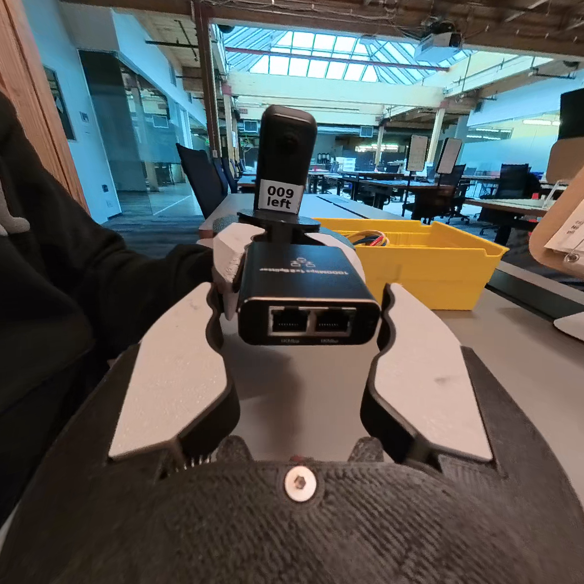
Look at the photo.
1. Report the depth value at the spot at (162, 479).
Along the camera's viewing axis, the spot at (162, 479) is 5.5 centimetres out.
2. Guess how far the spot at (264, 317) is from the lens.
The spot at (264, 317) appears at a camera distance of 9.5 centimetres.
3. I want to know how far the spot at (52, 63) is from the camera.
The depth of the spot at (52, 63) is 360.8 centimetres.
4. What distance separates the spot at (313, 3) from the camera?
The spot at (313, 3) has a depth from the camera of 408.5 centimetres.
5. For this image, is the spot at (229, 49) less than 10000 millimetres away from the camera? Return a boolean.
true
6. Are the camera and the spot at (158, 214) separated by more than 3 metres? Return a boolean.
true
